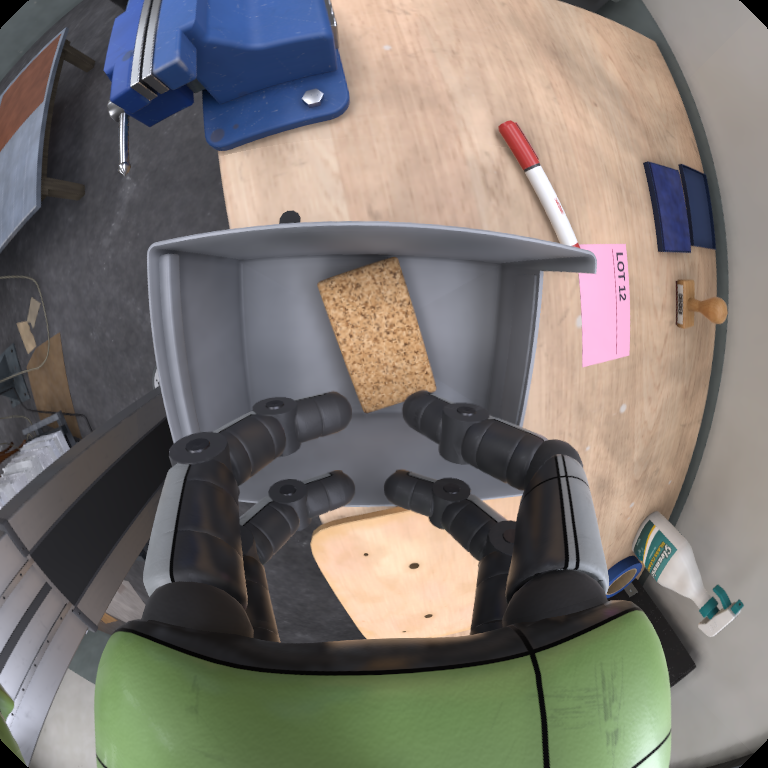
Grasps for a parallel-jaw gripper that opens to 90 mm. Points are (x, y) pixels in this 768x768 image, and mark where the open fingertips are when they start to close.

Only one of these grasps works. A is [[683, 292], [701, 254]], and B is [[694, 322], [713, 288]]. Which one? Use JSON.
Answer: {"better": "B", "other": "misses"}

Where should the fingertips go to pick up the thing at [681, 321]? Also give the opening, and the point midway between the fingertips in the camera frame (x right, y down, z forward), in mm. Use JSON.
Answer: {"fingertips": [[704, 327], [707, 289]], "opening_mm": 47, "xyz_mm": [382, -90, 225]}

